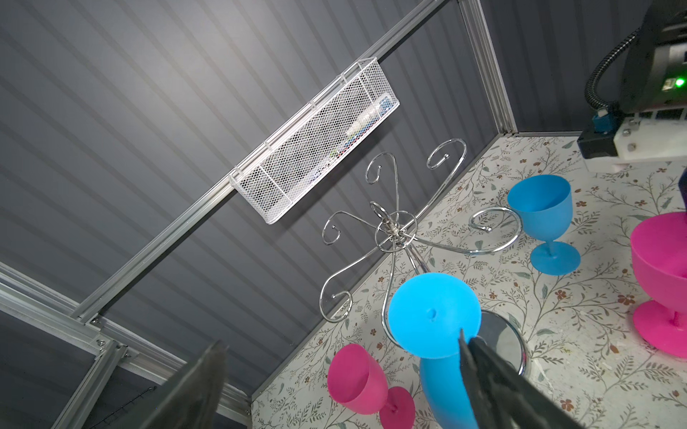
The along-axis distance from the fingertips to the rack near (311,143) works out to 0.431 meters.
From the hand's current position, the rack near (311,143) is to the left.
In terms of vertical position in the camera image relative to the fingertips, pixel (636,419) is further down.
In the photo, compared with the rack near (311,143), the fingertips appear lower.
